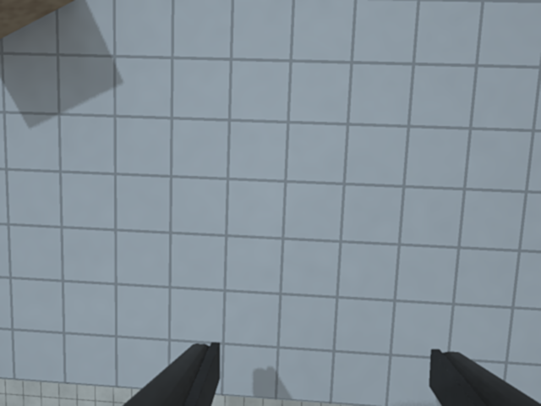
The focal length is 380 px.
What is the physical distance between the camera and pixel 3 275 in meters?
0.131

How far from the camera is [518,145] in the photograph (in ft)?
0.380

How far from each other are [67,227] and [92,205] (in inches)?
0.46

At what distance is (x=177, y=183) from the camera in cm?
12.3

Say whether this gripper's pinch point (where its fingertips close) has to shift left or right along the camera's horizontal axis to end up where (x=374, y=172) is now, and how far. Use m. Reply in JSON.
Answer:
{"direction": "right", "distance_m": 0.019}

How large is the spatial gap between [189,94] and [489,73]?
0.092m

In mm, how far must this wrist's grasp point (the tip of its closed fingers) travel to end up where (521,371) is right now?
74

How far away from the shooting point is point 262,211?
0.403 feet

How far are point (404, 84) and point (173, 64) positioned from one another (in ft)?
0.236

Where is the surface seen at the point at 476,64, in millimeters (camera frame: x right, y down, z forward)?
(62, -42, 114)

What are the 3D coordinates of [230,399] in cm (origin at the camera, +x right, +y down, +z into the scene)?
(-11.9, 58.4, 112.6)

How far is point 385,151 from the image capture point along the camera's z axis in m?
0.118

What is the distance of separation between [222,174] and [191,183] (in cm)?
1.1

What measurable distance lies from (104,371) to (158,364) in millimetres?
20

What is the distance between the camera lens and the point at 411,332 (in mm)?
124

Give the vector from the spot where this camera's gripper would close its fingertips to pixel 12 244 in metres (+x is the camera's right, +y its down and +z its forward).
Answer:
(-0.102, -0.027, 0.031)

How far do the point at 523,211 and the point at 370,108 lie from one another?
58mm

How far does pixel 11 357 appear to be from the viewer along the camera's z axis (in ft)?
0.439

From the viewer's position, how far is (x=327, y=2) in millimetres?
115

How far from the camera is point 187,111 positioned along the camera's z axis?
12.1 centimetres

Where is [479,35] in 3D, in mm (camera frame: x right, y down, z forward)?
(62, -50, 113)
